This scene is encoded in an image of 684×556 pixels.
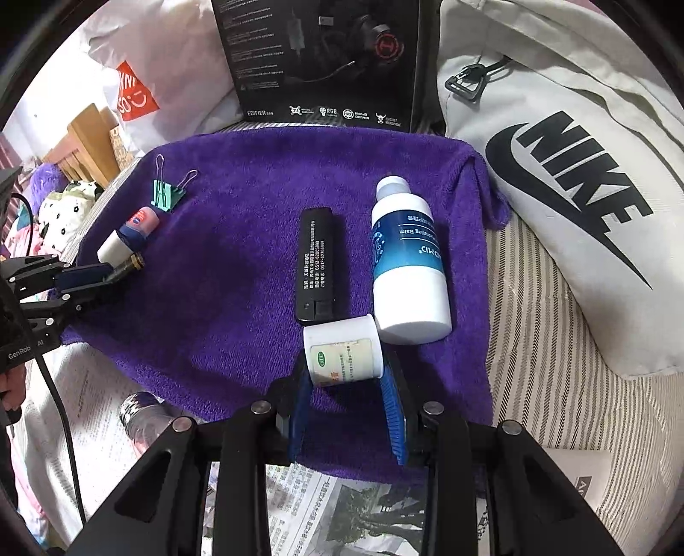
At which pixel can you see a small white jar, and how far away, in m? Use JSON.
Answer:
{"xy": [342, 355], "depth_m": 0.103}

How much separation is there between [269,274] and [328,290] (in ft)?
0.144

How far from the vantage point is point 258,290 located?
15.3 cm

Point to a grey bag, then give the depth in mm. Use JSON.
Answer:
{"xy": [555, 170], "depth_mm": 110}

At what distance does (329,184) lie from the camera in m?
0.191

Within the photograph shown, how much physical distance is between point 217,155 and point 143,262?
122 millimetres

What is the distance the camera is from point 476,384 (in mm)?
92

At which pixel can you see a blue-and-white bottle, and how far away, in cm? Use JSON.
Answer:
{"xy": [406, 265], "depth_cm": 11.4}

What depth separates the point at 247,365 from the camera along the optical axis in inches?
5.21

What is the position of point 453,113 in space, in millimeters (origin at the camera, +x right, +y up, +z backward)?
(91, 153, -175)

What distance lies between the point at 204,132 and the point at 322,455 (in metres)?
0.369

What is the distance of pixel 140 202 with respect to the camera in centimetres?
20.6

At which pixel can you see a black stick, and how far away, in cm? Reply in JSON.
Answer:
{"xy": [314, 265], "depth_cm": 14.5}

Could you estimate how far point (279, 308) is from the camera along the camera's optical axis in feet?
0.480

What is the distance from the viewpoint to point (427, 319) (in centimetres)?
10.2

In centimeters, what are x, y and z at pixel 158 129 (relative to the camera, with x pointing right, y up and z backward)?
(-24.0, 20.4, -22.0)

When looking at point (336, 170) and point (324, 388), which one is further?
point (336, 170)

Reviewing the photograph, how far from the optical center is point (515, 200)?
0.513ft

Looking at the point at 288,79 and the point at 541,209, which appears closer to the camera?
the point at 541,209

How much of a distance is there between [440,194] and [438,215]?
0.017m

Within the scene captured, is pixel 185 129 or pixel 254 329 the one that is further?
pixel 185 129
